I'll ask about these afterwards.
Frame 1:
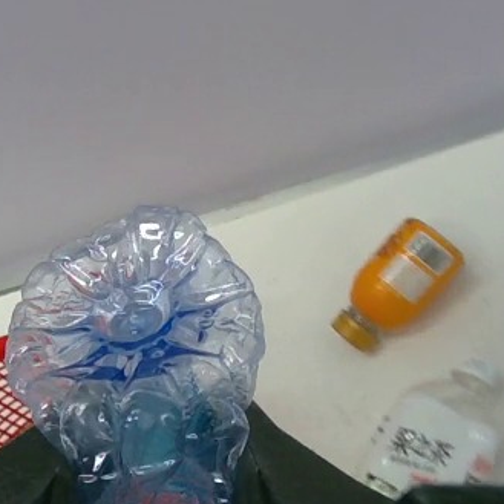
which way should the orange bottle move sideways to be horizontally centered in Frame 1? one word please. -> left
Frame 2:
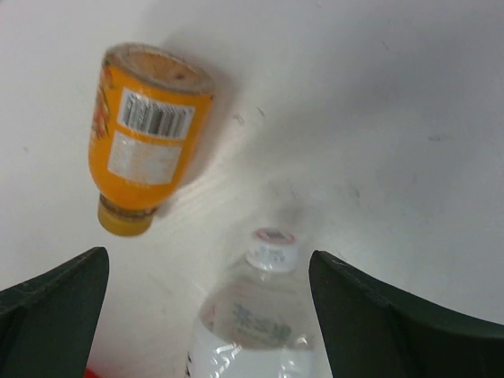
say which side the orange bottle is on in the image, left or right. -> left
